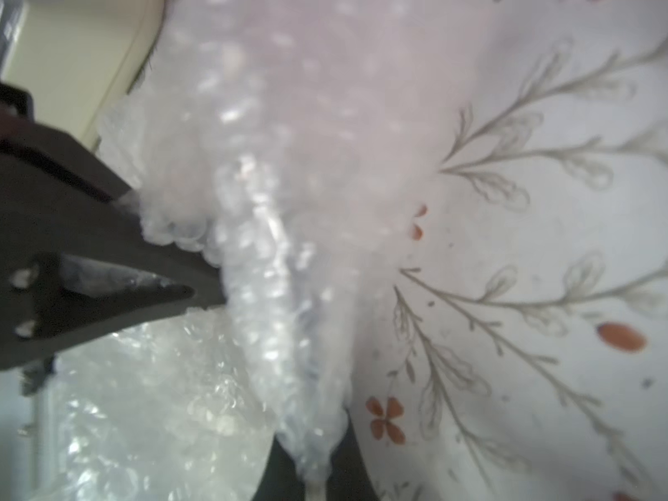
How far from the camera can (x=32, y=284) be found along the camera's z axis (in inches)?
2.76

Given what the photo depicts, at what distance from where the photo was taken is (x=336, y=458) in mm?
66

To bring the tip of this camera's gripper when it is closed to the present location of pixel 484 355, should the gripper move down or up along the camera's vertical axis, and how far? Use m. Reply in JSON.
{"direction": "up", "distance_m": 0.021}

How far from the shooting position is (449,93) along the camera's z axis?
96mm

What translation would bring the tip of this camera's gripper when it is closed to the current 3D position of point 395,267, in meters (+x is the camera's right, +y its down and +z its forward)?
(0.027, -0.044, 0.002)

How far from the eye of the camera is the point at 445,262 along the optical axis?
0.091 m

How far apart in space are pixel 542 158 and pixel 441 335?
0.180ft

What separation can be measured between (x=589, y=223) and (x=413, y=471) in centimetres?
8.2

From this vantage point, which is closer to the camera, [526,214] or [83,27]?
[526,214]

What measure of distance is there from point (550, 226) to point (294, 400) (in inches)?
3.34

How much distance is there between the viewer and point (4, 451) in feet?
0.915

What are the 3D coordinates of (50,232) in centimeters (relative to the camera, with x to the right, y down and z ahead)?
(-6.7, -0.4, 6.1)

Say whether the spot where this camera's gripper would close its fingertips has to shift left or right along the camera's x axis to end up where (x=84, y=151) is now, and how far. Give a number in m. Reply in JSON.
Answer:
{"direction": "left", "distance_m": 0.063}

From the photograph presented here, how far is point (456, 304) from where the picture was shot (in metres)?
0.088

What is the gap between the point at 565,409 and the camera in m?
0.074

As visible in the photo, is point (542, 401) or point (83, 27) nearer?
point (542, 401)

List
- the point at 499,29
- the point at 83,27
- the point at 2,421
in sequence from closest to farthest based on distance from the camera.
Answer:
the point at 499,29
the point at 83,27
the point at 2,421

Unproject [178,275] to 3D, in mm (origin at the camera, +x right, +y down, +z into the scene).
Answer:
(-52, 8, 90)

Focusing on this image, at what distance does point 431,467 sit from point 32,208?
4.79 inches

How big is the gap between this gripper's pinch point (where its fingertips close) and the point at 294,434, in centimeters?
2.5

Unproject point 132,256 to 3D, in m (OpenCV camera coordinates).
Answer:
(-0.059, 0.002, 0.077)

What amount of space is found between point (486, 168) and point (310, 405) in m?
0.084

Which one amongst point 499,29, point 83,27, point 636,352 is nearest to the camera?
point 636,352

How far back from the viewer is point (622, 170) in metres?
0.074

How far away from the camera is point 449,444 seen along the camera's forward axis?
85 millimetres

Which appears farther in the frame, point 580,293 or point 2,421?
point 2,421

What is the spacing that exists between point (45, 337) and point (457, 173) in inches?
5.23
